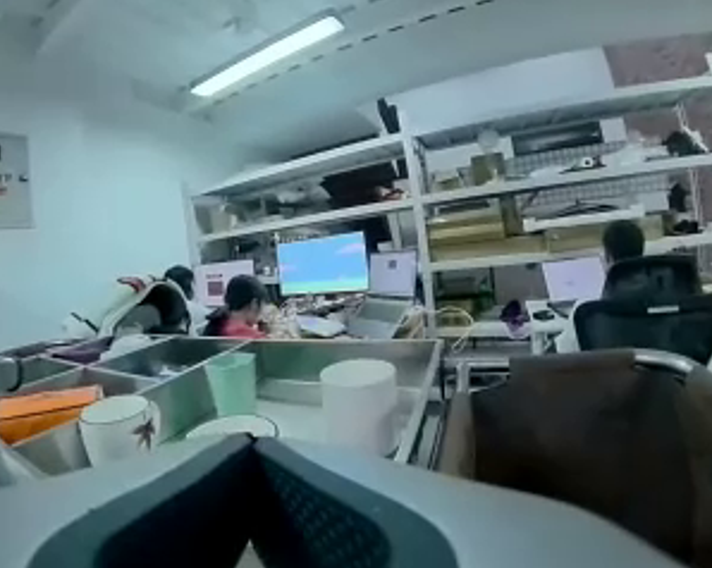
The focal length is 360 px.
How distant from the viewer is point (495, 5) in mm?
2323

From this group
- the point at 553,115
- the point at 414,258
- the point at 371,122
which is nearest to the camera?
the point at 414,258

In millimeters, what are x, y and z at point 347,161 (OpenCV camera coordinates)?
(-39, -899, 2577)

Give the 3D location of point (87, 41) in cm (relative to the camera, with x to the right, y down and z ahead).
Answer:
(-176.4, -171.4, 170.4)

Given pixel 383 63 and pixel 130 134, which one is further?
pixel 383 63

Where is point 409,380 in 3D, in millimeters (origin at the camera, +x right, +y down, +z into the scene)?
(83, 145, 550)

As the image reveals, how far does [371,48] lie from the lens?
8.756 ft

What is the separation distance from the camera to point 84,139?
6.460 feet

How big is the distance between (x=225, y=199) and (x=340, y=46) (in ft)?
5.448

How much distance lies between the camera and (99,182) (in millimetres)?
2106

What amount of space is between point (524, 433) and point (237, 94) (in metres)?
3.613

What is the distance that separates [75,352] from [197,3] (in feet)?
7.519

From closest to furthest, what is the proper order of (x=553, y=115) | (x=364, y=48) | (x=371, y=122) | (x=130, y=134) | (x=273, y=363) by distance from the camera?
(x=273, y=363)
(x=553, y=115)
(x=130, y=134)
(x=364, y=48)
(x=371, y=122)

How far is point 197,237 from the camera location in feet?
9.764

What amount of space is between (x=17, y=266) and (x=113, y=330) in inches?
49.88

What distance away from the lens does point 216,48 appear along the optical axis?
233.4cm

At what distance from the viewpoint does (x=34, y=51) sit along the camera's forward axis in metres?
1.368

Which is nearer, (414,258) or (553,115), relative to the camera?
(414,258)

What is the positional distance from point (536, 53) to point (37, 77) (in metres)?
3.495

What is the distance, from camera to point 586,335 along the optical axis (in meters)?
1.161

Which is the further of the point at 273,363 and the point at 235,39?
the point at 235,39

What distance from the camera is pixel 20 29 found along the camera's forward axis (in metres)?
1.274

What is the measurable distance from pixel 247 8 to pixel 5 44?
1.595 m
